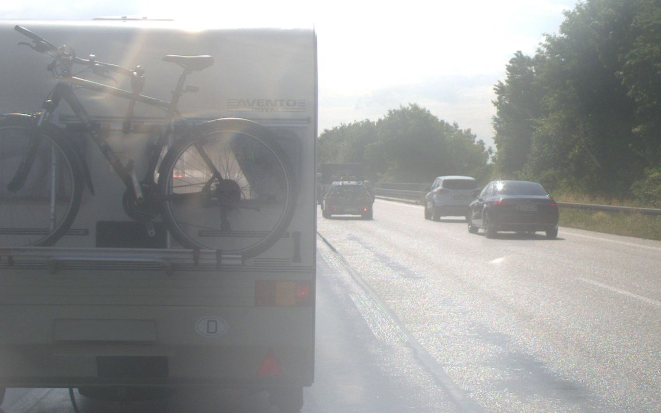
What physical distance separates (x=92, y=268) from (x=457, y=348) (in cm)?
688

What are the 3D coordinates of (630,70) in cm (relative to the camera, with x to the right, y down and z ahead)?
(1220, -548, 6392)

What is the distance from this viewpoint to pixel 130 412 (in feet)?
28.0

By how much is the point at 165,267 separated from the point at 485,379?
15.8 feet

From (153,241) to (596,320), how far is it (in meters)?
9.75

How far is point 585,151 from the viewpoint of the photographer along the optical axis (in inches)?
2705

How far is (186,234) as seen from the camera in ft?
26.1

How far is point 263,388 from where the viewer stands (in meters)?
8.19

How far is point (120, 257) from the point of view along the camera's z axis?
7687 millimetres

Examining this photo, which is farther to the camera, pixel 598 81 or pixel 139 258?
pixel 598 81

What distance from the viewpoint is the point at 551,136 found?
77469 millimetres

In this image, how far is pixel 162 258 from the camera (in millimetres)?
7988

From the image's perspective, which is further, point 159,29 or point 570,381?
point 570,381

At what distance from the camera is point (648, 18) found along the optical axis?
53106mm

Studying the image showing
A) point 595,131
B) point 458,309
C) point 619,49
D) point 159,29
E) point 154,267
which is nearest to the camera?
point 154,267

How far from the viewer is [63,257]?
7635mm

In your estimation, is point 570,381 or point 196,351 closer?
point 196,351

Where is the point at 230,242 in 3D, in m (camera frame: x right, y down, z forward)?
(-0.51, 0.18, 8.05)

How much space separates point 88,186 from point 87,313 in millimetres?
647

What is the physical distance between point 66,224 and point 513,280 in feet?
52.4

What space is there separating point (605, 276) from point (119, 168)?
17.7m

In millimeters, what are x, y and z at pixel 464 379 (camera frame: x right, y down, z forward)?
(1014, 1305, 11934)

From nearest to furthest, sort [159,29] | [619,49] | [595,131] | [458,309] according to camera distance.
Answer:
[159,29], [458,309], [619,49], [595,131]
